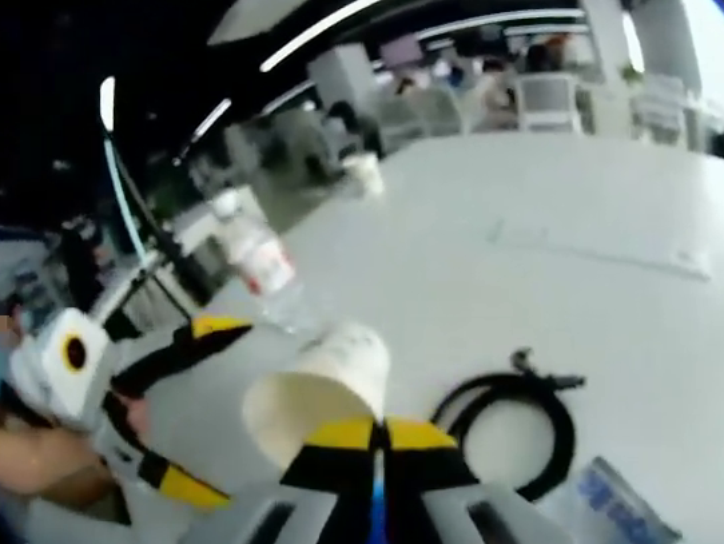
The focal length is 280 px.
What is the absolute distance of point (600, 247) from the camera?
23.7 centimetres

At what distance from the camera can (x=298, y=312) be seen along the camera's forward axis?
0.321 m

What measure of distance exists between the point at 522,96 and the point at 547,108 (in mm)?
190

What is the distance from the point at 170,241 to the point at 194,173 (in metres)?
4.656

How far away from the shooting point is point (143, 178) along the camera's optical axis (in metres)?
3.568

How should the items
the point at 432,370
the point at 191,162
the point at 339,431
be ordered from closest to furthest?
the point at 339,431 → the point at 432,370 → the point at 191,162

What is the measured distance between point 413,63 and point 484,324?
331.4cm

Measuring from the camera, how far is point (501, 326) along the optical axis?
22.3 cm

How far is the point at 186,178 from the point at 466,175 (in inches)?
198.18

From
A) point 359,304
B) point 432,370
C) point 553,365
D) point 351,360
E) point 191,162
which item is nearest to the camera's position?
point 351,360

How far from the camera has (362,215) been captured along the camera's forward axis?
525mm

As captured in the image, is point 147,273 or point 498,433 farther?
point 147,273

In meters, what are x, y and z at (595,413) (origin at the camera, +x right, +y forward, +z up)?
(0.160, 0.127, -0.095)

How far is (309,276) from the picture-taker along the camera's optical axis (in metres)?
0.419

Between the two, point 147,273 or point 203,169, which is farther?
point 203,169

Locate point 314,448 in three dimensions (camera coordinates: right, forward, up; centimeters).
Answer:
(-1.7, 8.2, -5.9)

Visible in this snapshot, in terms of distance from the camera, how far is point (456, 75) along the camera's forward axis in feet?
8.410

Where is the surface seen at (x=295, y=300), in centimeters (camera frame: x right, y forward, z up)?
(-7.4, 31.2, -3.1)

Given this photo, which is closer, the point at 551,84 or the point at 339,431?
the point at 339,431

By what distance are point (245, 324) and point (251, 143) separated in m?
5.224

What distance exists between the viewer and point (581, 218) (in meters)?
0.287

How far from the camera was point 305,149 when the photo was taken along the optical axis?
175.14 inches

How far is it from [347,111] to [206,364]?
3052mm
